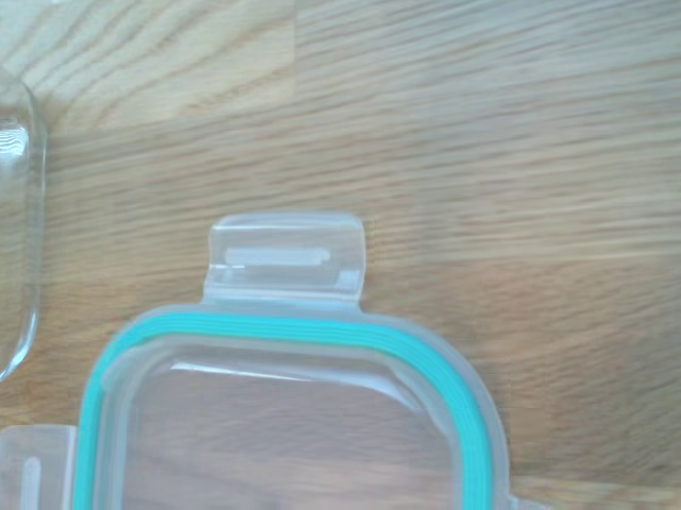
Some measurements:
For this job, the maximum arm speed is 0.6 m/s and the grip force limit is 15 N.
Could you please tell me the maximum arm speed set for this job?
The maximum arm speed for this job is 0.6 m/s.
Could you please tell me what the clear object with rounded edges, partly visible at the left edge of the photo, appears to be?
It appears to be a clear glass container or dish, only partly in view.
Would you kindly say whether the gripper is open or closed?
The gripper isn't visible.
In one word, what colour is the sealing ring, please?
Teal
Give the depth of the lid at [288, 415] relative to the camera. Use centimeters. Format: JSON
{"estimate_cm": 17.6}
